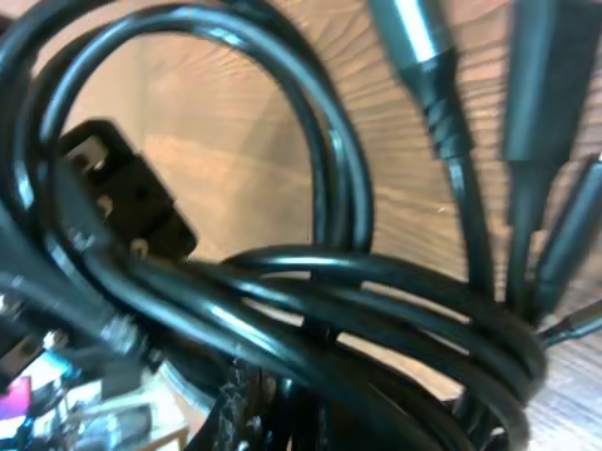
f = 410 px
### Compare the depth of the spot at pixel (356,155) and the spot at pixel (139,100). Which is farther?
the spot at pixel (139,100)

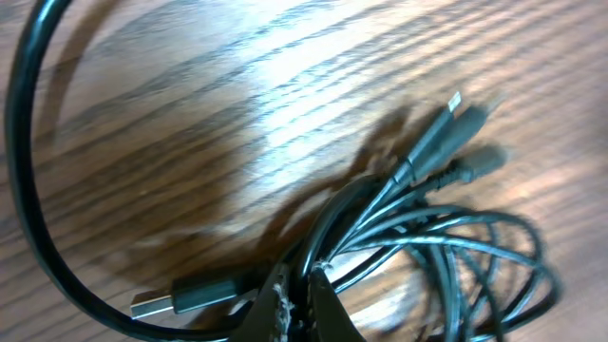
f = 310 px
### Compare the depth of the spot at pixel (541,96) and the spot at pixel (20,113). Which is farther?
the spot at pixel (541,96)

